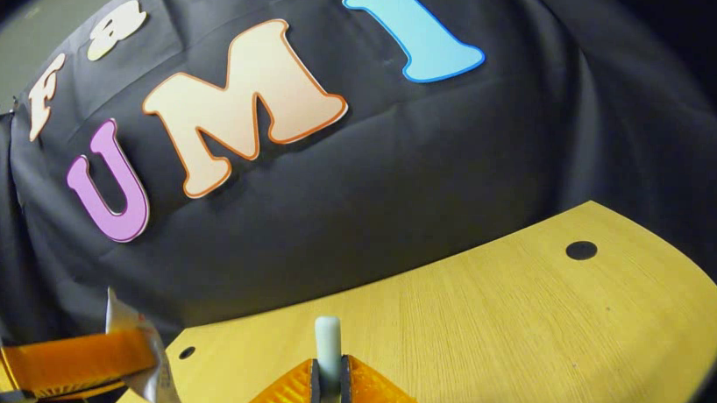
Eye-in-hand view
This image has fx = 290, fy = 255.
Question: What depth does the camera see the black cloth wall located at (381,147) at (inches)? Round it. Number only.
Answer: 19

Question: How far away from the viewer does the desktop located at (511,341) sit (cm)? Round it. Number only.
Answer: 23

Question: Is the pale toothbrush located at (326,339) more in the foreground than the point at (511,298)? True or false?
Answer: true

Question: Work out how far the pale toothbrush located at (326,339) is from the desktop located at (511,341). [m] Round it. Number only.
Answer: 0.23

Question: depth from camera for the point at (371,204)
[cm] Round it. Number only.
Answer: 49

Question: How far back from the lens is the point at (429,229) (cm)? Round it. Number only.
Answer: 49

